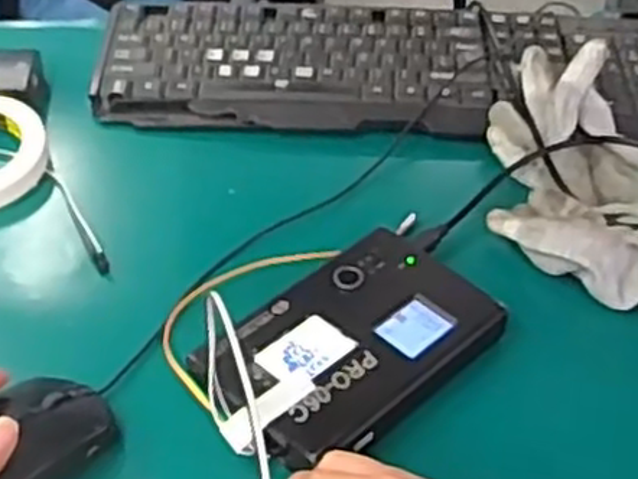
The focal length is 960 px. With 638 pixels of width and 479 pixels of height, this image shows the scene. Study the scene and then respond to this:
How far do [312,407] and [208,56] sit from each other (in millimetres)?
335

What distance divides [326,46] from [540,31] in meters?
0.17

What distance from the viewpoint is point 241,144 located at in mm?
677

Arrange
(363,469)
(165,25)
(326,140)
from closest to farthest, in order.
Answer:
(363,469) → (326,140) → (165,25)

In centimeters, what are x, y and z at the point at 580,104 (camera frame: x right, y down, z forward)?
(18.1, -9.3, 66.8)

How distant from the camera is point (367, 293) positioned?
1.782 feet

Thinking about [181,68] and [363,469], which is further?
[181,68]

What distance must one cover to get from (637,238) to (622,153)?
10.5 centimetres

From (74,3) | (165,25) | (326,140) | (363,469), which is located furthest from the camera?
(74,3)

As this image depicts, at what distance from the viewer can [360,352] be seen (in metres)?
0.51

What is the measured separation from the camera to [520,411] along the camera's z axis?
1.908 feet

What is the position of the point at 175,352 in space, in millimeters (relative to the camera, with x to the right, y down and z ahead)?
(-81, 64, 535)

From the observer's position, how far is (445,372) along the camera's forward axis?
51.8 centimetres

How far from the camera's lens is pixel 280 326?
523 mm

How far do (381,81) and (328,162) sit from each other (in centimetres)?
8.1

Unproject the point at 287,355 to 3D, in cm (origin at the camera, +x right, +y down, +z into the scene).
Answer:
(-1.7, 6.2, 50.7)

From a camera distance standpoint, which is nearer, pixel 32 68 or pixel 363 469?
pixel 363 469

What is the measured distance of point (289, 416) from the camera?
479mm

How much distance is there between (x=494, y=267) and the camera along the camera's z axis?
0.60m

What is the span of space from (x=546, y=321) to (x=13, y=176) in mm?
356

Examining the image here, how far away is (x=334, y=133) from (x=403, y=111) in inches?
2.05

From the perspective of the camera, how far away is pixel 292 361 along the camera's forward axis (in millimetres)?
503

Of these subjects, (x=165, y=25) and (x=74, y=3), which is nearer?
(x=165, y=25)
